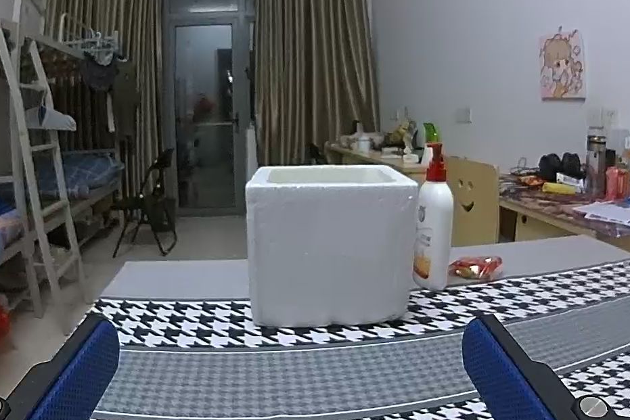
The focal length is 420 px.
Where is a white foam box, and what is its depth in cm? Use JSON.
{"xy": [329, 230], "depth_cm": 41.5}
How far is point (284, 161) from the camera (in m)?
3.90
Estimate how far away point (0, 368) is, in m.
1.32
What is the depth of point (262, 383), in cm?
33.8
